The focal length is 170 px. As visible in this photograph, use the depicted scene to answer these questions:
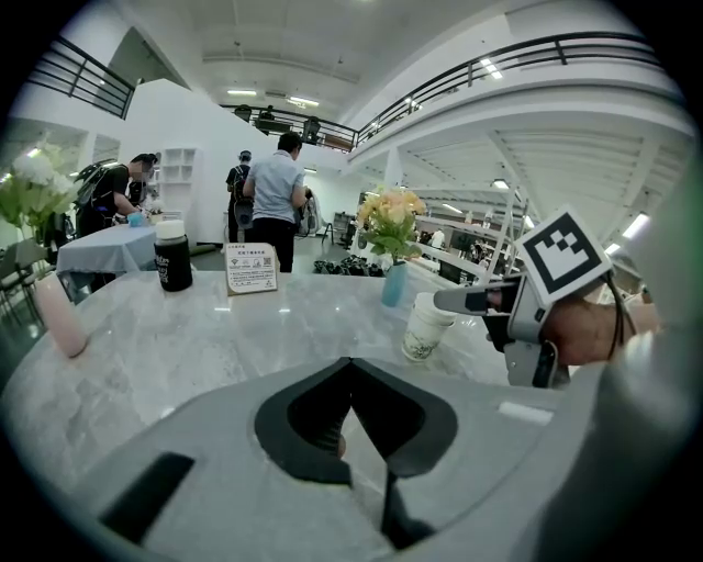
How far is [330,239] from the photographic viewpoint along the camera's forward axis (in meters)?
5.17

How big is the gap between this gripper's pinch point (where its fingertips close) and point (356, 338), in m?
0.20

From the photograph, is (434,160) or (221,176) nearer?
(221,176)

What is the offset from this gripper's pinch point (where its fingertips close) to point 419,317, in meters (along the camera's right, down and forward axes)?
(0.097, 0.012, 0.133)

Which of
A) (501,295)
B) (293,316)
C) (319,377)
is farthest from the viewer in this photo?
(293,316)

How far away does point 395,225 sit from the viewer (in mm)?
340

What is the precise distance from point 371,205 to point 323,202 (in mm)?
5086

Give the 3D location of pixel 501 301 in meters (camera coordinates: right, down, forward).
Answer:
(0.152, 0.026, 0.133)

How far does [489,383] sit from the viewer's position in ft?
0.71

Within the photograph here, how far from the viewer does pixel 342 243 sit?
5.11 m

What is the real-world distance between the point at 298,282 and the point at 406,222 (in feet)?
1.09

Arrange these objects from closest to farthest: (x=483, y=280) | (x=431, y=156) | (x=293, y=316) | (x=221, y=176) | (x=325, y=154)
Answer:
(x=293, y=316)
(x=483, y=280)
(x=221, y=176)
(x=431, y=156)
(x=325, y=154)

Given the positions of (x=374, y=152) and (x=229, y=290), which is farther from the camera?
(x=374, y=152)

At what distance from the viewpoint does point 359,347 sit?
0.28 m

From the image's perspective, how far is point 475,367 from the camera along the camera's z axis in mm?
255

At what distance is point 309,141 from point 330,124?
0.77 meters

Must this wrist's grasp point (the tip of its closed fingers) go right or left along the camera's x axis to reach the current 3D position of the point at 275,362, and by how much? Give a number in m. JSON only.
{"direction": "left", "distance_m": 0.117}

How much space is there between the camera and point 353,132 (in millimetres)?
3988

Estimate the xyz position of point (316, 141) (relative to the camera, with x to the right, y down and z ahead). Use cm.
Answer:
(-99.6, -389.4, 395.8)

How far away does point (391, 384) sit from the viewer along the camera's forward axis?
70 mm

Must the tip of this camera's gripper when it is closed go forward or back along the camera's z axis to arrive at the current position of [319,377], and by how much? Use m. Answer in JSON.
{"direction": "back", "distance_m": 0.032}

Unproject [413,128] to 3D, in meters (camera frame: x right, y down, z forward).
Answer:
(0.995, -2.357, 2.045)

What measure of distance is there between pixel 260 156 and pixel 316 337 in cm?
363.0

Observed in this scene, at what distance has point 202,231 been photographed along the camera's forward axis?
7.813 ft

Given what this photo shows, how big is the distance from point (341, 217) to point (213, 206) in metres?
3.45

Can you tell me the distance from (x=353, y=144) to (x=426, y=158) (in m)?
2.30
